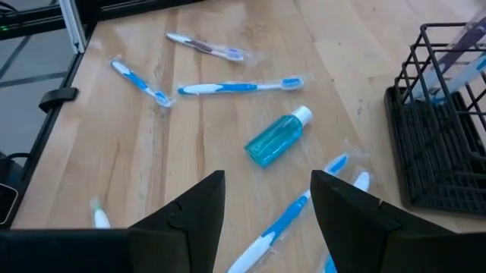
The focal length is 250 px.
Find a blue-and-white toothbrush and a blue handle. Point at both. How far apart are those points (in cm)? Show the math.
Blue-and-white toothbrush: at (291, 83), depth ≈ 33.3 cm
Blue handle: at (277, 227), depth ≈ 23.7 cm
Offset in the image plane ≈ 16.4 cm
Depth offset = 33.3 − 23.7 = 9.6 cm
Distance = √(offset in the image plane² + depth offset²) = √(16.4² + 9.6²) = 19.0 cm
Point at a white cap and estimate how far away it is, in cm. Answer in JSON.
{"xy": [302, 113], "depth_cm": 29.3}
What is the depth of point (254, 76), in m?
0.37
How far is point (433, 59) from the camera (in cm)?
22.0
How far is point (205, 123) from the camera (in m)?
0.33
